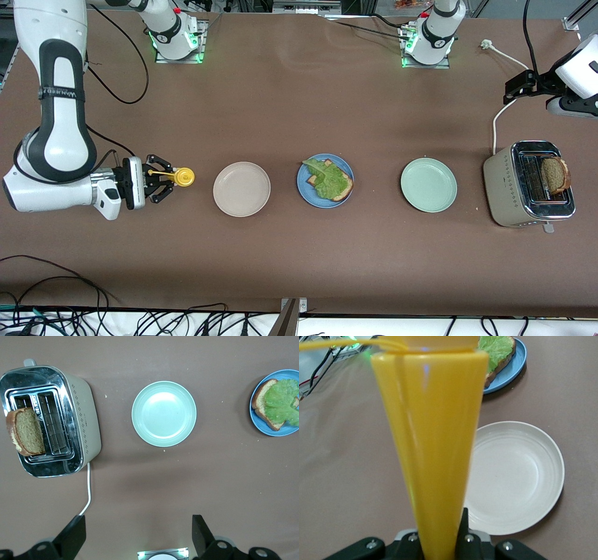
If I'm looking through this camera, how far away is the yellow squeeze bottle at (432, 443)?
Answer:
About 0.088 meters.
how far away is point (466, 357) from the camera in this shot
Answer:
About 0.078 meters.
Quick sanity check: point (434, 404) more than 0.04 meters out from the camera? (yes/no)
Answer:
Yes.
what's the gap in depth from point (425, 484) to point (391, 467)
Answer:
About 0.419 meters.
